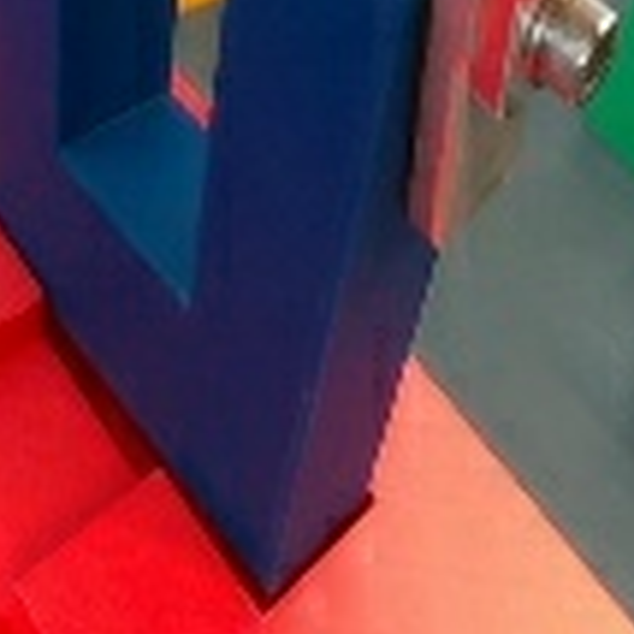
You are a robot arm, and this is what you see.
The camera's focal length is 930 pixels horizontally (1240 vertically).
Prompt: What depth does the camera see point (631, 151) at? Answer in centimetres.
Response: Estimated at 37.9 cm.

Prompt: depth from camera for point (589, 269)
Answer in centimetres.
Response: It's roughly 34.2 cm from the lens.

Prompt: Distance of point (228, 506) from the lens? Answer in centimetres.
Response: It's 17.6 cm away.

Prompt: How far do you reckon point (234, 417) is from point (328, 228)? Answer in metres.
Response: My estimate is 0.043 m.

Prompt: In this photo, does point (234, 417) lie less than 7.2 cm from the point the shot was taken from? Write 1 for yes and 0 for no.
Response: 0

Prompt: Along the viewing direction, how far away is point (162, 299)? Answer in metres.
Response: Roughly 0.173 m.

